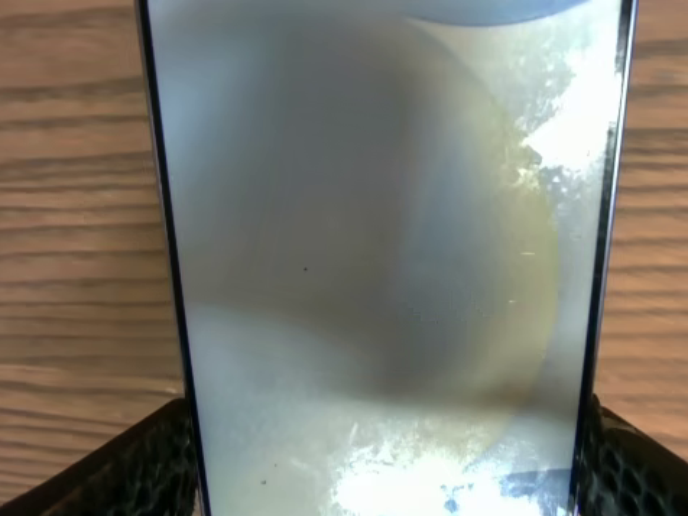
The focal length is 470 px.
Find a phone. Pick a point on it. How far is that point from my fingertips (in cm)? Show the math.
Where the fingertips would meet: pixel (392, 427), depth ≈ 9.5 cm
Phone: pixel (388, 130), depth ≈ 7.5 cm
Ahead = object depth - fingertip depth = 7.5 - 9.5 = -2.0 cm
Right of the fingertips ≈ -0.1 cm
Down from the fingertips ≈ -5.4 cm
Straight-line distance = sqrt(ahead^2 + right^2 + down^2) = sqrt((-2.0)^2 + (-0.1)^2 + (-5.4)^2) = 5.8 cm
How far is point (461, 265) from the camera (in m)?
0.079
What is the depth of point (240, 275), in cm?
8.0
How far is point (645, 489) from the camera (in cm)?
7.0
